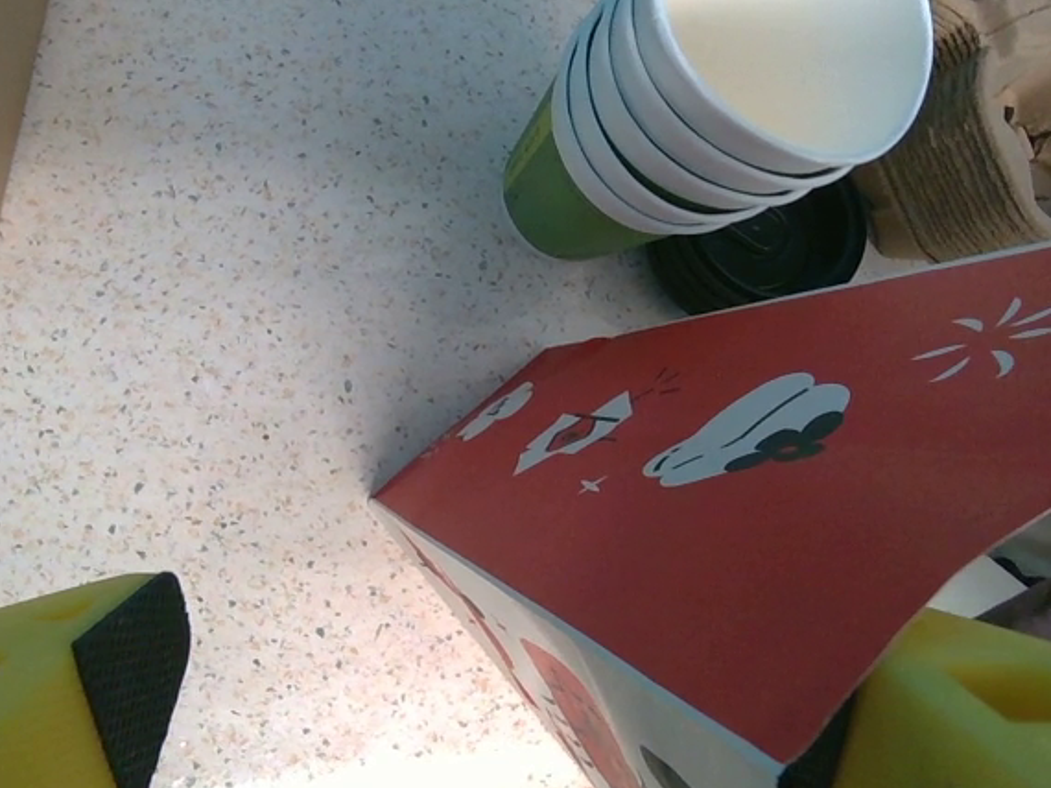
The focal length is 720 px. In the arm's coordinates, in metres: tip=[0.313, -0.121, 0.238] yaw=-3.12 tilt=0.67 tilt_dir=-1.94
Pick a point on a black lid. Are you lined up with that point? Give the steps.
Black lid: pixel (806, 244)
Going straight down, the gripper lands at: (322, 501)
Gap right in the picture ≈ 0.215 m
Gap up in the picture ≈ 0.116 m
Picture right, in the arm's axes = (cos(yaw), sin(yaw)) = (cos(-3.12), sin(-3.12)) = (-1.000, -0.022)
Picture up, in the arm's axes = (-sin(yaw), cos(yaw)) = (0.022, -1.000)
Move = gap right · picture right + gap up · picture up = 0.215 · (-1.000, -0.022) + 0.116 · (0.022, -1.000) = (-0.212, -0.121) m
Goal = tip + move = (0.313, -0.121) + (-0.212, -0.121) = (0.101, -0.242) m
Length of the move = √((-0.212)² + (-0.121)²) = 0.244 m
Lined up (within 0.02 m)? 0.244 ≥ 0.02, so no
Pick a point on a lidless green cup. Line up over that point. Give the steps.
Lidless green cup: pixel (557, 220)
Going straight down, the gripper lands at: (322, 501)
Gap right in the picture ≈ 0.084 m
Gap up in the picture ≈ 0.112 m
Picture right, in the arm's axes = (cos(yaw), sin(yaw)) = (cos(-3.12), sin(-3.12)) = (-1.000, -0.022)
Picture up, in the arm's axes = (-sin(yaw), cos(yaw)) = (0.022, -1.000)
Move = gap right · picture right + gap up · picture up = 0.084 · (-1.000, -0.022) + 0.112 · (0.022, -1.000) = (-0.082, -0.114) m
Goal = tip + move = (0.313, -0.121) + (-0.082, -0.114) = (0.231, -0.235) m
Length of the move = √((-0.082)² + (-0.114)²) = 0.140 m
Lined up before the move (within 0.02 m)? 0.140 ≥ 0.02, so no
